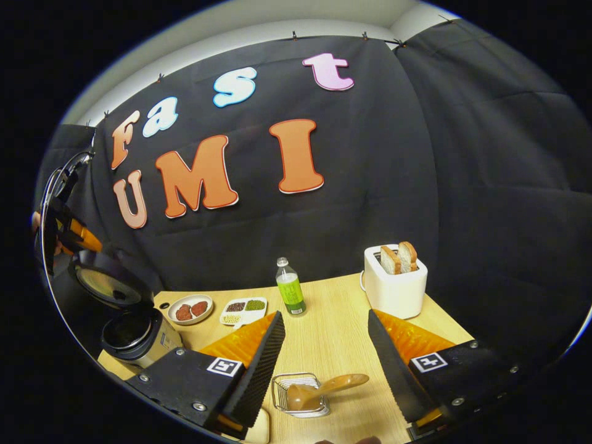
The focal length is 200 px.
point <235, 324> observed depth: 511 mm
distance camera to point <430, 129>: 623 mm
point <402, 235> observed depth: 723 mm
depth at point <489, 254>: 436 mm
estimated depth of point <373, 134>: 643 mm
point <272, 163> camera depth: 679 mm
camera depth of point <239, 153>: 672 mm
